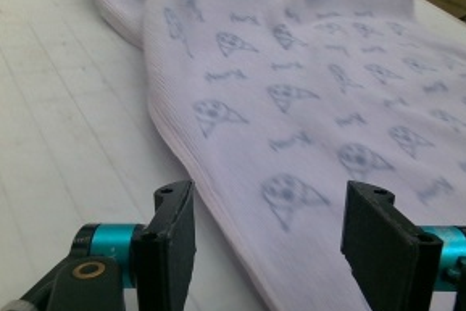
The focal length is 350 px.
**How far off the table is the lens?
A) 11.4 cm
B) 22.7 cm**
A) 11.4 cm

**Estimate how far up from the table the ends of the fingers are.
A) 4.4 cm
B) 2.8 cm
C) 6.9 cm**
B) 2.8 cm

